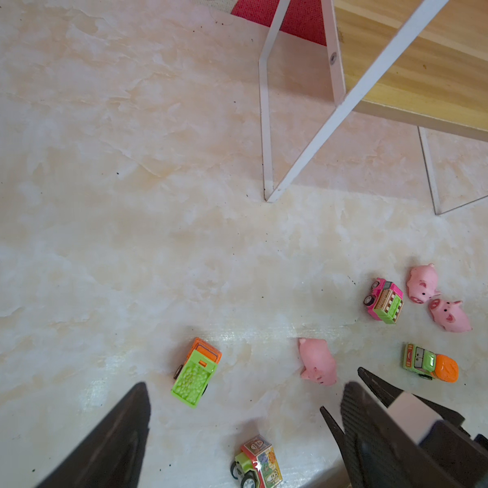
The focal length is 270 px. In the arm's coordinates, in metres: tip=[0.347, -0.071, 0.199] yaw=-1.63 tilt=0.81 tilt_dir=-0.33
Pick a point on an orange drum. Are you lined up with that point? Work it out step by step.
Orange drum: at (447, 369)
Where the gripper would land if it went straight down: (195, 357)
Error right in the image ≈ 0.284 m
Error up in the image ≈ -0.020 m
Image right, in the arm's axes = (cos(yaw), sin(yaw)) = (cos(-1.63), sin(-1.63)) = (-0.059, -0.998)
Image up, in the arm's axes = (-sin(yaw), cos(yaw)) = (0.998, -0.059)
Move = error right × image right + error up × image up = 0.284 × (-0.059, -0.998) + (-0.020) × (0.998, -0.059) = (-0.037, -0.282) m
Goal = tip + move = (0.347, -0.071) + (-0.037, -0.282) = (0.310, -0.353) m
Length of the move = √((-0.037)² + (-0.282)²) = 0.284 m
Lined up (within 0.02 m)? 0.284 ≥ 0.02, so no
